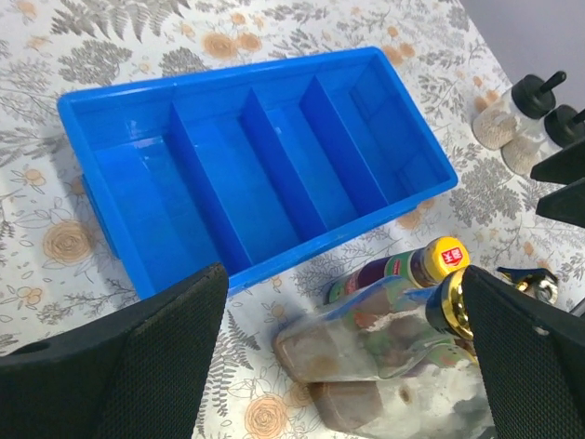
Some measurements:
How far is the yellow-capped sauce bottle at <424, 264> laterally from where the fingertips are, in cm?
5.4 centimeters to the right.
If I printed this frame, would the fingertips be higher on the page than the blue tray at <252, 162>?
No.
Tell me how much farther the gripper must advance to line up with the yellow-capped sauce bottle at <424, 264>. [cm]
About 7.8 centimeters.
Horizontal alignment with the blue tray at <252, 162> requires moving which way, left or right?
Left.
